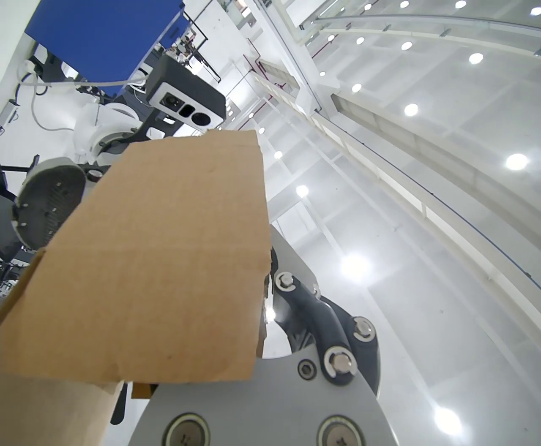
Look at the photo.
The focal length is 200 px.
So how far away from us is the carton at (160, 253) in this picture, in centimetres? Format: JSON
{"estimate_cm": 6.5}
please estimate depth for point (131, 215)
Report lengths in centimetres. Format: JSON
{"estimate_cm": 7.4}
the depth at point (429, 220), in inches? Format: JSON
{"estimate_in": 163.4}
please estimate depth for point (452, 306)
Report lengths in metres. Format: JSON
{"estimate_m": 3.472}
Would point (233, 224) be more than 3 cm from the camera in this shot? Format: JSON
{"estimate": true}
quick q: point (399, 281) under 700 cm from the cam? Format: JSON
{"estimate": true}
